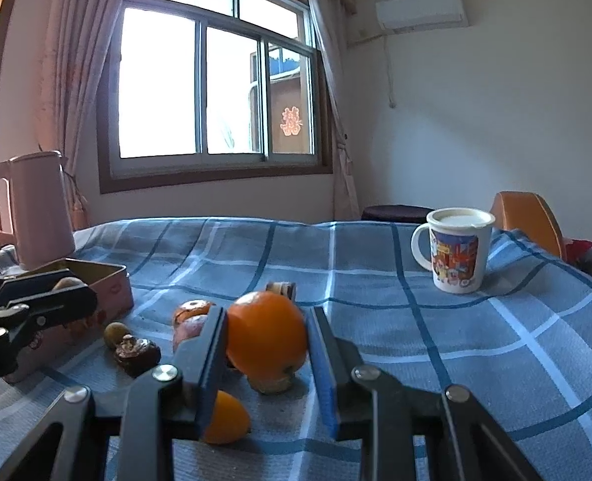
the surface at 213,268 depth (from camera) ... 0.44 metres.
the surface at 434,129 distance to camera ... 2.22 metres.
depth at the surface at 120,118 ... 1.22 metres.
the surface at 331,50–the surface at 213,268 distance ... 2.37 metres.
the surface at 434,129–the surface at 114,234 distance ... 2.44 metres.
